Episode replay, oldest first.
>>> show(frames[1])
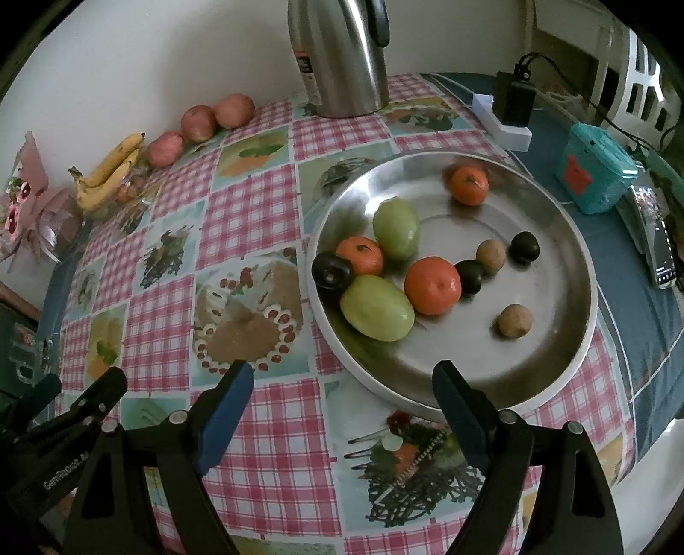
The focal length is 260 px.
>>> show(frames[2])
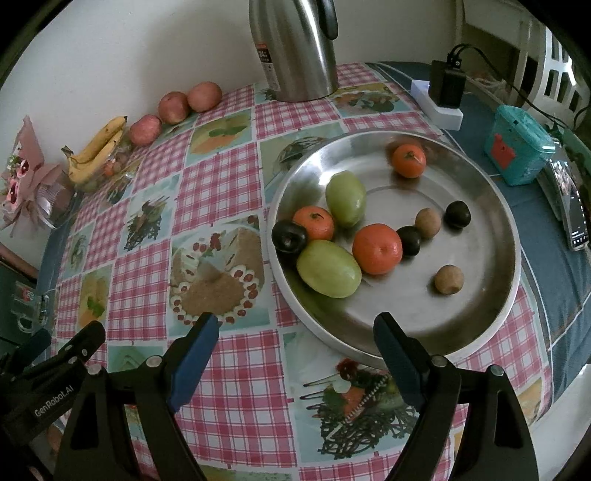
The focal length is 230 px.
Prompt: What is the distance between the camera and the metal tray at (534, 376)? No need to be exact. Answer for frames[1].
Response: 14 cm

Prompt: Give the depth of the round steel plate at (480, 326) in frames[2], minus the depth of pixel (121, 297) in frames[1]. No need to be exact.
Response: -15 cm

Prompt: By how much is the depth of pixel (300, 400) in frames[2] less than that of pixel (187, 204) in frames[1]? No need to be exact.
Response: 16 cm

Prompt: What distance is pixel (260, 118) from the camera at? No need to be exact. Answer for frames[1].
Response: 39 cm

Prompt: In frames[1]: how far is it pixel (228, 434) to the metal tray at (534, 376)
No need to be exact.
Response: 18 cm

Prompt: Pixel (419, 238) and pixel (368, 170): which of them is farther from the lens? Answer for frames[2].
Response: Pixel (368, 170)

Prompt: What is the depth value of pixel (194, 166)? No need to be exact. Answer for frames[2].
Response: 31 cm

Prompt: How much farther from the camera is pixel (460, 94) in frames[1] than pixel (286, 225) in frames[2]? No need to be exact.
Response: 15 cm

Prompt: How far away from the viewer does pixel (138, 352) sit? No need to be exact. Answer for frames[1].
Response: 23 cm

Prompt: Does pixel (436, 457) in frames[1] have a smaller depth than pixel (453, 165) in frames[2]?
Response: Yep

